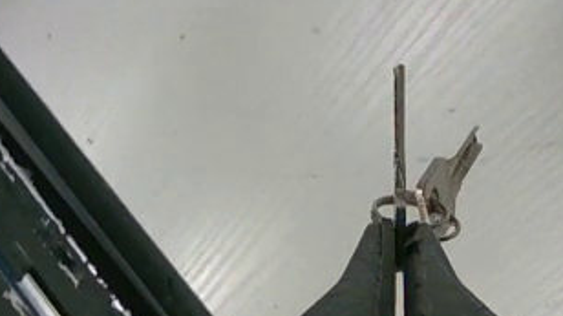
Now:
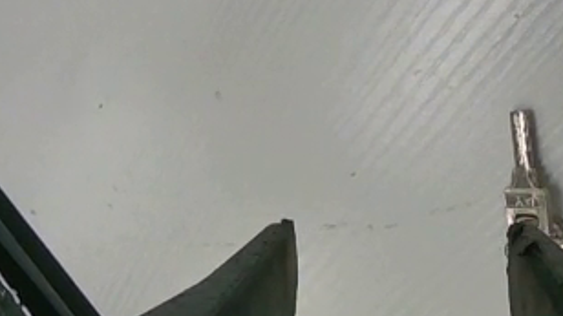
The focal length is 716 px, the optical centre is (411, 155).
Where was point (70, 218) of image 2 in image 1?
[133, 148]
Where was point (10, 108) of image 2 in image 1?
[75, 36]
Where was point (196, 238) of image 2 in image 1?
[274, 169]
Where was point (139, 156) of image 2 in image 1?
[220, 87]
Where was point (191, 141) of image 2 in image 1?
[279, 75]
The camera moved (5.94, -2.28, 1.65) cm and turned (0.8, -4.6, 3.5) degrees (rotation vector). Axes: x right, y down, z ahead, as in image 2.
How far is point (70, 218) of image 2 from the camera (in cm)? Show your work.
In image 1: (133, 148)
Lens distortion: small
With the camera's turn undone = (133, 148) rotated by (-0.8, 4.6, -3.5) degrees = (198, 173)
Disparity in x = 198 - 70 = 128 px
Pixels from centre = 198 - 411 = -213 px
Depth = (focal length * move right - pixels from centre * move ahead) / disparity = (716 * 5.94 - (-213) * 1.65) / 128 = (4253.04 - (-351.45)) / 128 = 4604.49 / 128 = 36.0 cm
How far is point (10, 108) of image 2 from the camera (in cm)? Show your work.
In image 1: (75, 36)
Lens distortion: small
With the camera's turn undone = (75, 36) rotated by (-0.8, 4.6, -3.5) degrees = (137, 68)
Disparity in x = 137 - 10 = 127 px
Pixels from centre = 137 - 411 = -274 px
Depth = (focal length * move right - pixels from centre * move ahead) / disparity = (716 * 5.94 - (-274) * 1.65) / 127 = (4253.04 - (-452.1)) / 127 = 4705.14 / 127 = 37.0 cm
